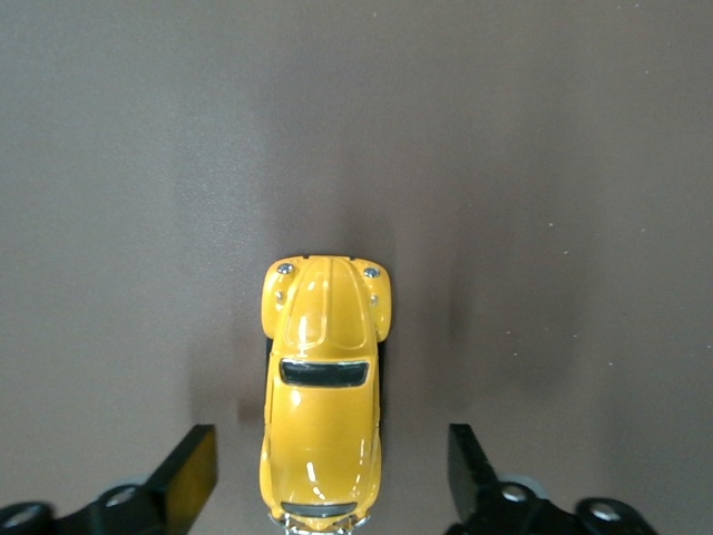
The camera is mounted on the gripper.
Could you estimate how far the yellow beetle car at <323, 385> is from the camera, in centimeters?
14.3 centimeters
So how much further back is the spot at <645, 293> than the spot at <514, 492>, then, in centimeters?
7.7 centimeters
How far are the yellow beetle car at <323, 385> and the spot at <314, 158> from each other, in centimeters?
8.6 centimeters
Please report the distance between the lens and the spot at <563, 291>. [centimeters]
18.0 centimeters
In this picture, how far from the camera is the spot at <518, 336>, in centimeters?
18.1 centimeters
